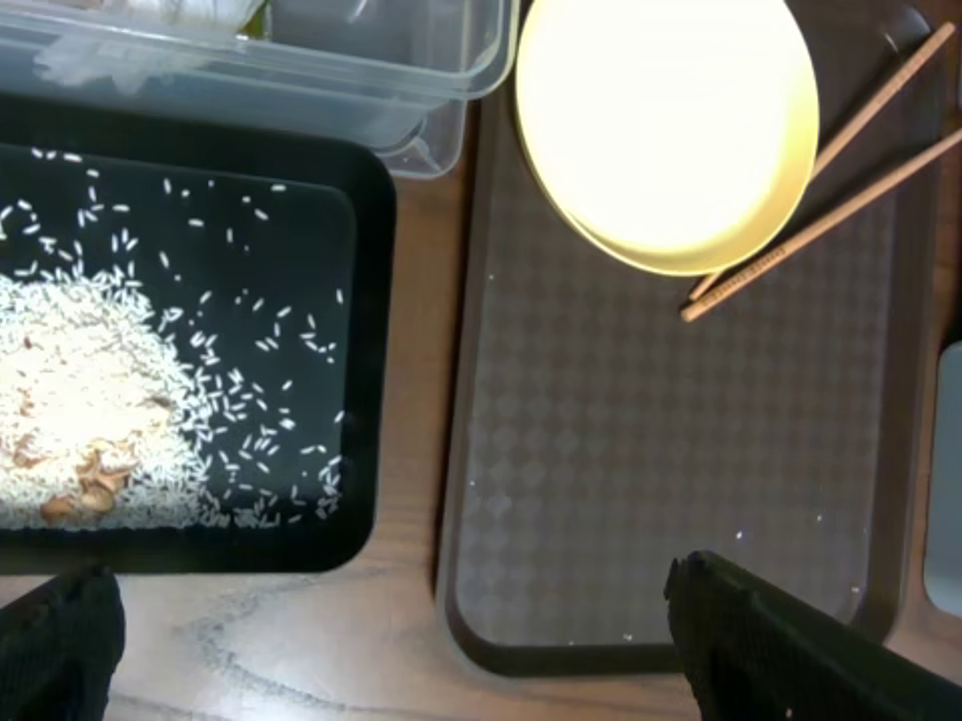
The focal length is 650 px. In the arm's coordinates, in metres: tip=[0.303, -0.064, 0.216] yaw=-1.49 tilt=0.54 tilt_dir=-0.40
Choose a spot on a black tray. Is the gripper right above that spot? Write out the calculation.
Black tray: at (662, 439)
Spot straight below the gripper: (262, 439)
Gap right in the picture: about 0.220 m
Gap up in the picture: about -0.005 m
Picture right, in the arm's axes = (cos(yaw), sin(yaw)) = (cos(-1.49), sin(-1.49)) = (0.081, -0.997)
Picture up, in the arm's axes = (-sin(yaw), cos(yaw)) = (0.997, 0.081)
Move = gap right * picture right + gap up * picture up = 0.220 * (0.081, -0.997) + (-0.005) * (0.997, 0.081) = (0.013, -0.220) m
New position = tip + move = (0.303, -0.064) + (0.013, -0.220) = (0.316, -0.284) m
Distance to move = sqrt(0.013^2 + (-0.220)^2) = 0.220 m
Lined up (within 0.02 m)? 0.220 >= 0.02, so no
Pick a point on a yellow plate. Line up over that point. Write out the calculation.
Yellow plate: at (662, 83)
Spot straight below the gripper: (262, 439)
Gap right in the picture: about 0.217 m
Gap up in the picture: about 0.195 m
Picture right, in the arm's axes = (cos(yaw), sin(yaw)) = (cos(-1.49), sin(-1.49)) = (0.081, -0.997)
Picture up, in the arm's axes = (-sin(yaw), cos(yaw)) = (0.997, 0.081)
Move = gap right * picture right + gap up * picture up = 0.217 * (0.081, -0.997) + 0.195 * (0.997, 0.081) = (0.212, -0.201) m
New position = tip + move = (0.303, -0.064) + (0.212, -0.201) = (0.515, -0.265) m
Distance to move = sqrt(0.212^2 + (-0.201)^2) = 0.292 m
Lined up to begin with (within 0.02 m)? 0.292 >= 0.02, so no
